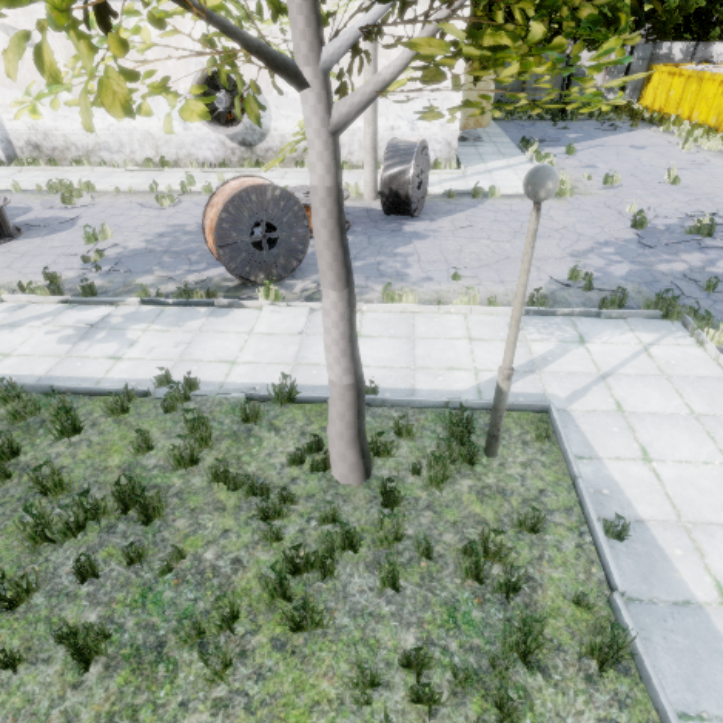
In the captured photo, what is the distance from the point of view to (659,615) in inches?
175

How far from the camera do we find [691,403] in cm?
719

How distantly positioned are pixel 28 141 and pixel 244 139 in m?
9.10

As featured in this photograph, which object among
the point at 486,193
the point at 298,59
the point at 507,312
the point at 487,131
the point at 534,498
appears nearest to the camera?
the point at 298,59

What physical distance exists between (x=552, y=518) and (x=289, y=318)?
603 cm

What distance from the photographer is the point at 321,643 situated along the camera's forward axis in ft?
14.0

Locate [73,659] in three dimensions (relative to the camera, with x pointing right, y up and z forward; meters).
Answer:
(-2.36, -2.44, 3.90)

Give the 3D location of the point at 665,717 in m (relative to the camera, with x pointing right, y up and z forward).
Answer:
(2.37, -2.79, 3.63)

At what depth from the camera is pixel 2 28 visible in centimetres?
1924

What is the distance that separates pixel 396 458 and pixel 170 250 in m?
9.46

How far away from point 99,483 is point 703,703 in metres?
6.54

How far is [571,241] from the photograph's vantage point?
13.1 metres

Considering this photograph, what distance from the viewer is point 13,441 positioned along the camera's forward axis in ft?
20.9

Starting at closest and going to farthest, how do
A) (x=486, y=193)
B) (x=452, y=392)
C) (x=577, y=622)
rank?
(x=577, y=622) < (x=452, y=392) < (x=486, y=193)

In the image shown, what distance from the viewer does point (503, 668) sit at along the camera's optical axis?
3937 mm

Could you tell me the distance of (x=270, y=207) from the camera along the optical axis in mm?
10292

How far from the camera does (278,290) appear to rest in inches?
398

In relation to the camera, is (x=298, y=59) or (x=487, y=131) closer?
(x=298, y=59)

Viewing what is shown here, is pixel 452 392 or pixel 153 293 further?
pixel 153 293

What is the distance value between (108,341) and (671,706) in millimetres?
9319

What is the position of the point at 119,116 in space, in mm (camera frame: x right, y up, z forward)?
(-1501, 1508, 3201)

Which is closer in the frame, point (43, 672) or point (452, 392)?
point (43, 672)

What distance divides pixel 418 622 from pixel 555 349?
5643 mm
